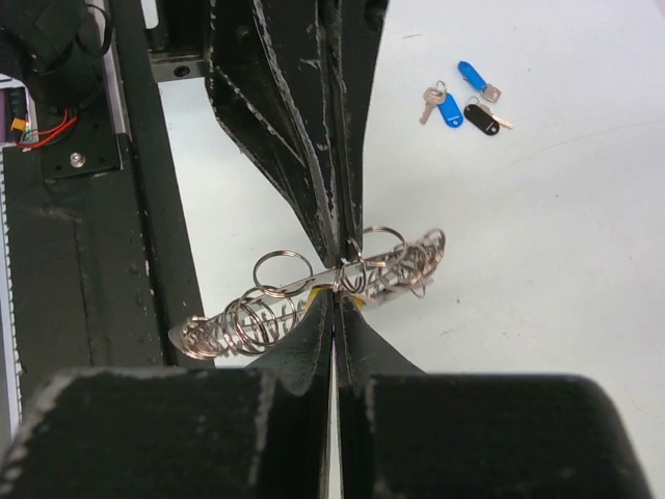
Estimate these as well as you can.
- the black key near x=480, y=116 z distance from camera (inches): 19
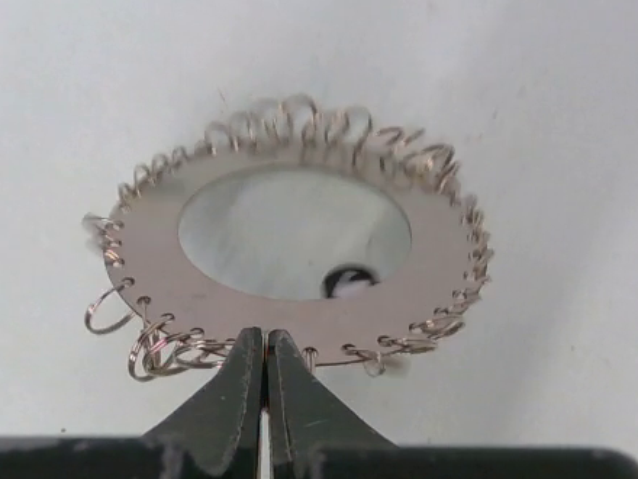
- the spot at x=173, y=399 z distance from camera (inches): 10
